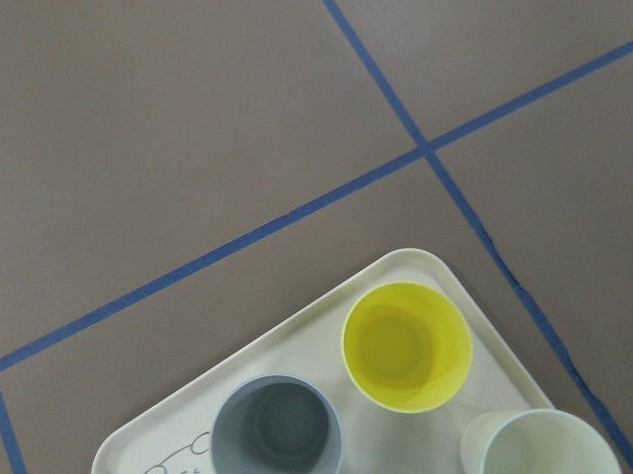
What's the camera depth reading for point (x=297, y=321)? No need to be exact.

35 cm.

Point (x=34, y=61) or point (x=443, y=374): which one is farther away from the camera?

Point (x=34, y=61).

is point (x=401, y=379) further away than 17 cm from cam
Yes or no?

Yes.

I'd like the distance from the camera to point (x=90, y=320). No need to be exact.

36 cm.

